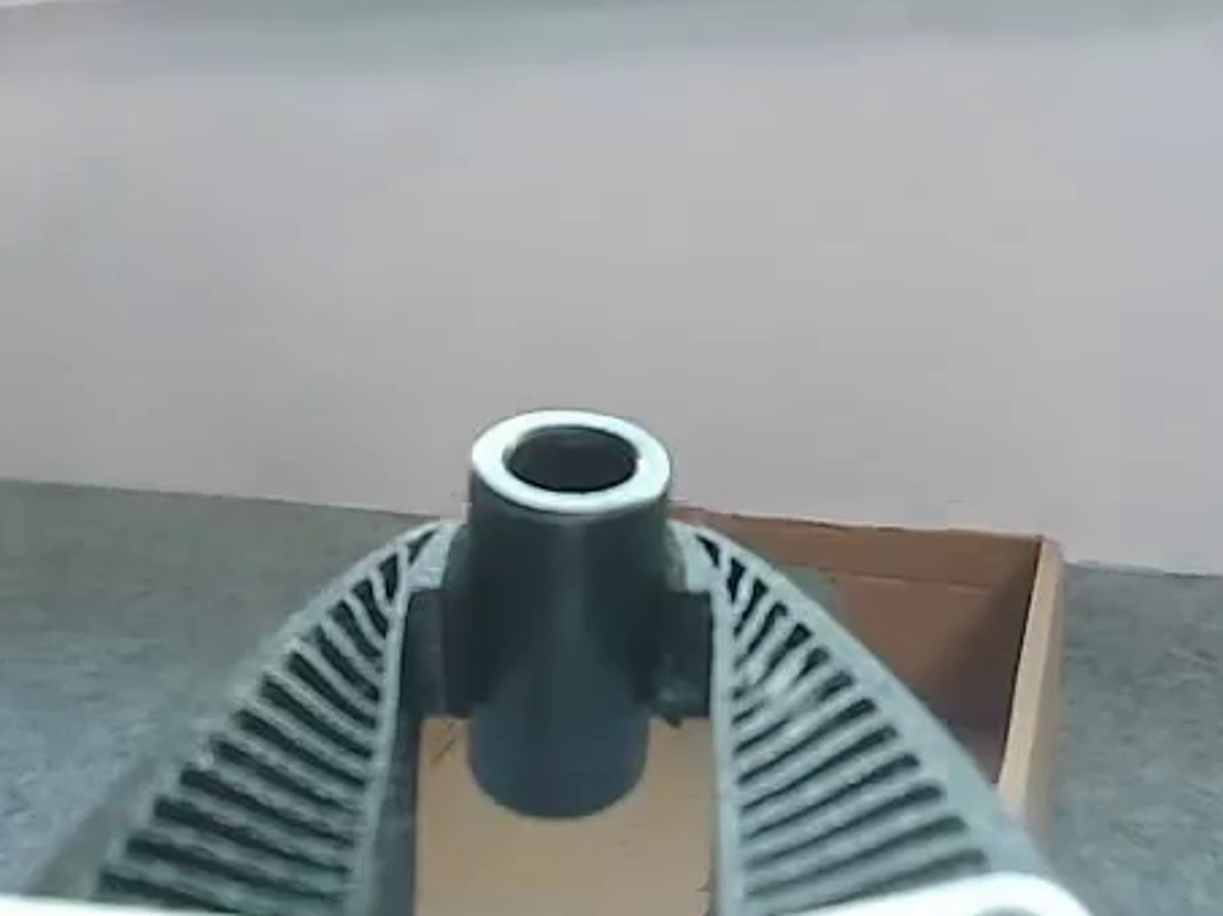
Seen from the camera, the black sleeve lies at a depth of 110 mm.
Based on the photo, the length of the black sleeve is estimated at 39 mm.
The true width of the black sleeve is 22 mm.
